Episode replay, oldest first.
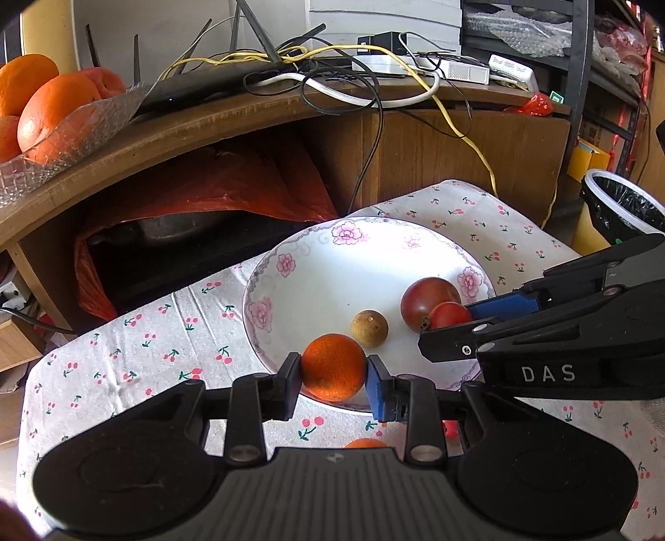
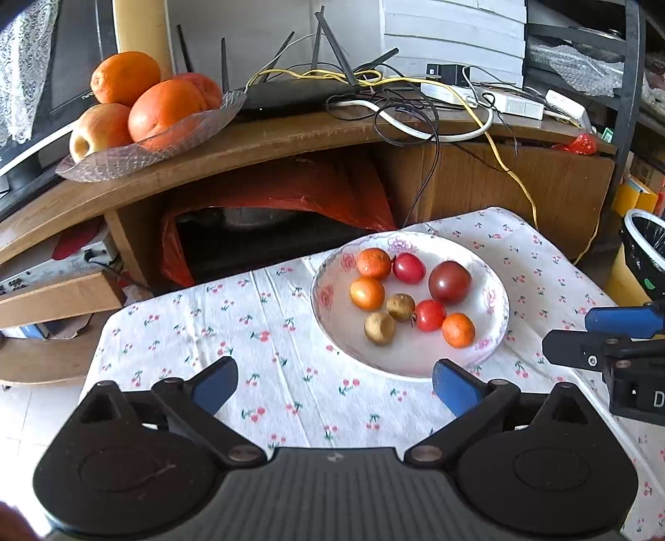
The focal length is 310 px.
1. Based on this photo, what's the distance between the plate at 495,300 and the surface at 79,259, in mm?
485
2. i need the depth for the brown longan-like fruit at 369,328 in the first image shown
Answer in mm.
200
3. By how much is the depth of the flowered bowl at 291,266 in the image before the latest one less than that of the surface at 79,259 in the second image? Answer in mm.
44
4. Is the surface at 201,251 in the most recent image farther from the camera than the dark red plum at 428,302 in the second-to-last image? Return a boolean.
True
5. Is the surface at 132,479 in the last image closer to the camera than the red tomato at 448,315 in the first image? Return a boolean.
True
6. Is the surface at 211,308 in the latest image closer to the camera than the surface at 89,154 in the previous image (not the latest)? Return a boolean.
False
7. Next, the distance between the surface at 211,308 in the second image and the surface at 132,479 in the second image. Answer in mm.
272
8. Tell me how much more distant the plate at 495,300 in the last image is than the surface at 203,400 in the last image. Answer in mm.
167
